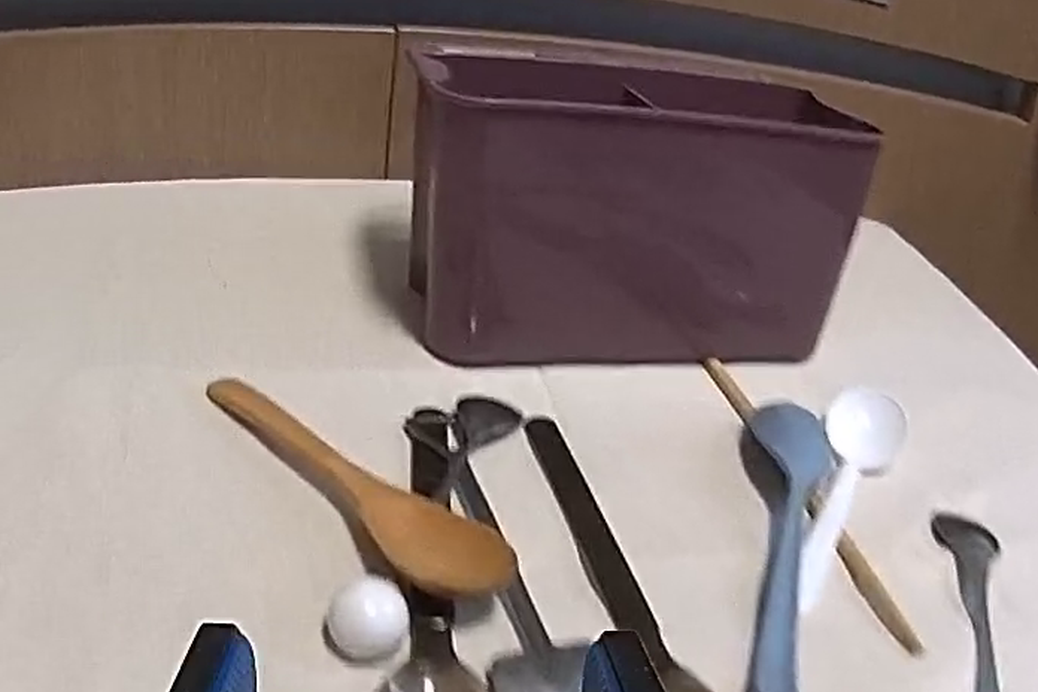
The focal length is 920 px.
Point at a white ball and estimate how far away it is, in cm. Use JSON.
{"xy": [367, 621], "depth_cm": 23.6}
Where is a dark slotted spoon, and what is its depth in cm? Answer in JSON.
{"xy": [613, 558], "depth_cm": 27.6}
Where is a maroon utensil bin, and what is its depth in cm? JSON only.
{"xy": [636, 236], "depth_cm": 32.8}
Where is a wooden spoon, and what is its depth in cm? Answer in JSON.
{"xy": [375, 497], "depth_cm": 27.1}
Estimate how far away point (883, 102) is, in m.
0.493
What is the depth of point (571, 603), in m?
0.262
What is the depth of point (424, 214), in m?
0.371
